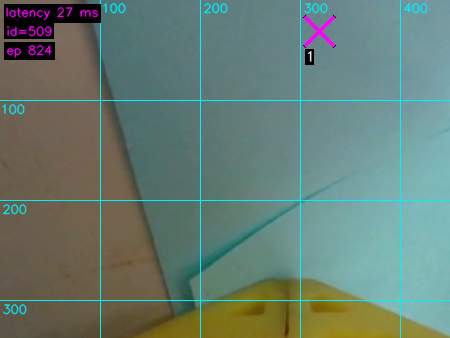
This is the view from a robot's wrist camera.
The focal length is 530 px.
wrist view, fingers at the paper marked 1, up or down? up
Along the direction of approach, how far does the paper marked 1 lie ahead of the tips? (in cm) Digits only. 0.9
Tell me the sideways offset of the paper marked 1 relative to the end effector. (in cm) right by 0.5
